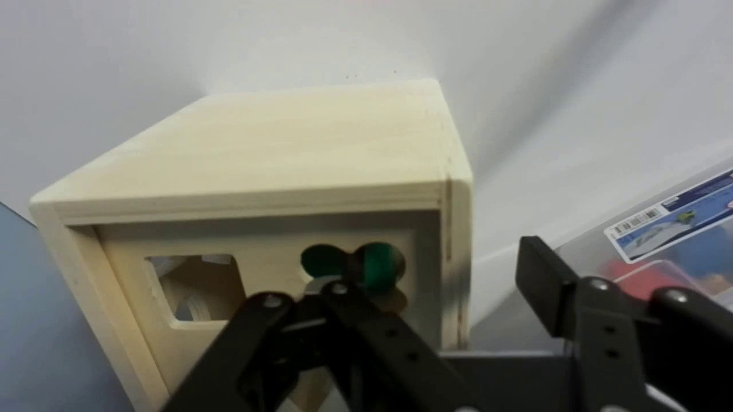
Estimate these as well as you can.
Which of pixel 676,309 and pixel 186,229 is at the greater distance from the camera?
pixel 186,229
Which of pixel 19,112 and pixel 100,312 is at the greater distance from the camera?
pixel 19,112
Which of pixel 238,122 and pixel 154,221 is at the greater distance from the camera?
pixel 238,122
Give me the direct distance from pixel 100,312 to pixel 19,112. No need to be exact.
8 inches
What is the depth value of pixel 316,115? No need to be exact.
8 inches
